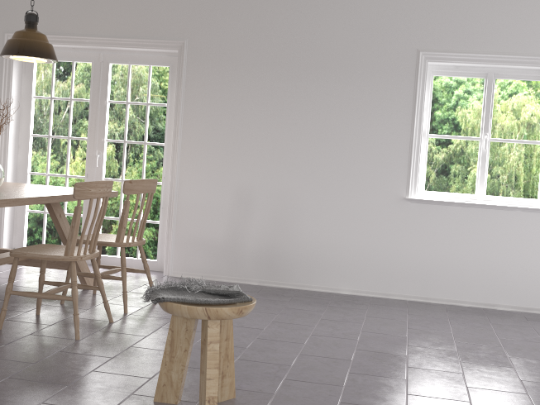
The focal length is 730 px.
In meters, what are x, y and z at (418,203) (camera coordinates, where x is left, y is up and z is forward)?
(-1.24, -0.01, 6.11)

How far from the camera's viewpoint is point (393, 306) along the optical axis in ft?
19.2

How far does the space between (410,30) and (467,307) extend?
2.34m

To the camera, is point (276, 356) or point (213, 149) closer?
point (276, 356)

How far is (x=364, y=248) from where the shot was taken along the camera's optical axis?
6.21 metres

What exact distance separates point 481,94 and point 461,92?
6.8 inches

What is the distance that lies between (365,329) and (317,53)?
8.15 ft

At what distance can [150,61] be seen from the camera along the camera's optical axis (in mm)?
6697

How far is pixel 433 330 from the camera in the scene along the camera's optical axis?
5.07 meters

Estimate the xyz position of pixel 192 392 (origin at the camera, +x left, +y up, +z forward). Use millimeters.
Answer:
(358, -873, 3396)

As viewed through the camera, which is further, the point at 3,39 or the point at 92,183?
the point at 3,39

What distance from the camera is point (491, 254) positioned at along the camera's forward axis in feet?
19.7

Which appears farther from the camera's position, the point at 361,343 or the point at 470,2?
the point at 470,2

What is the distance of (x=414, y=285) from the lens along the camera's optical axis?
614cm

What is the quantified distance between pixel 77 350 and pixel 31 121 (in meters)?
3.59

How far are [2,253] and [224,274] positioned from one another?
6.05 feet

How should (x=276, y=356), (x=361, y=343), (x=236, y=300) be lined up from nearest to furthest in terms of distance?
(x=236, y=300), (x=276, y=356), (x=361, y=343)

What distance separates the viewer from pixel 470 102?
244 inches

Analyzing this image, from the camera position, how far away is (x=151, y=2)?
6.47 meters

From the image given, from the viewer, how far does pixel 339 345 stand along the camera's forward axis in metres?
4.45

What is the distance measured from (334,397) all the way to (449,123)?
3.44 meters

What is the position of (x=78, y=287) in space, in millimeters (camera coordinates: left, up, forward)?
(1194, -529, 4612)

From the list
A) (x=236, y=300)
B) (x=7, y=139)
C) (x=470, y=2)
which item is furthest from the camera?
(x=7, y=139)
